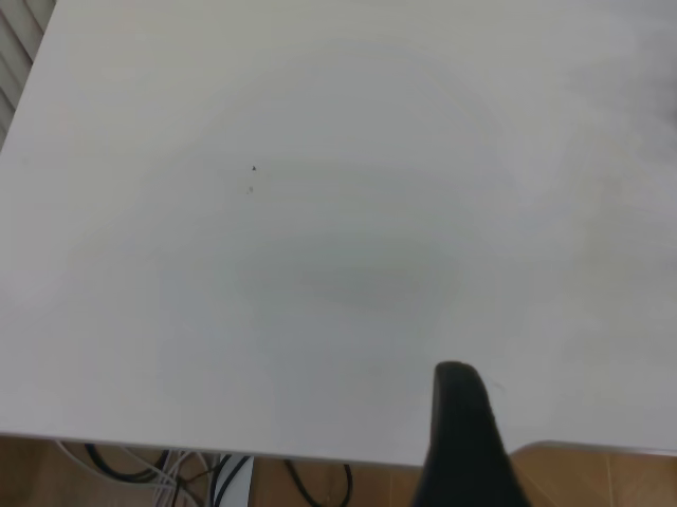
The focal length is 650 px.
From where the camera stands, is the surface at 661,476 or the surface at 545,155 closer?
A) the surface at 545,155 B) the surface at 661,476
A
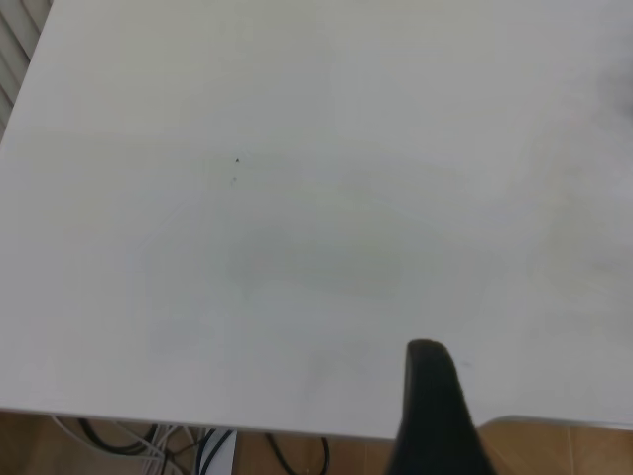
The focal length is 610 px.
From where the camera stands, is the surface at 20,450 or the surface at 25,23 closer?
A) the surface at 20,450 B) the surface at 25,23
B
